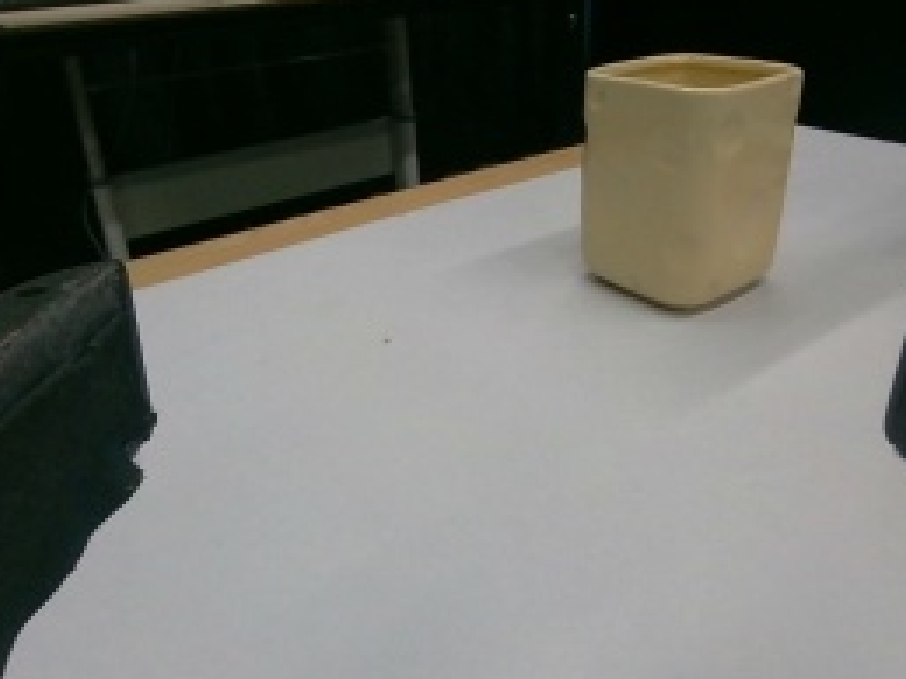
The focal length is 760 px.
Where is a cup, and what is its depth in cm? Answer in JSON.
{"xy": [690, 113], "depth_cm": 33.0}
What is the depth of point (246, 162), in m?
1.818
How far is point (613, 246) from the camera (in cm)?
38.7
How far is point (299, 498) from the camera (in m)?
0.269
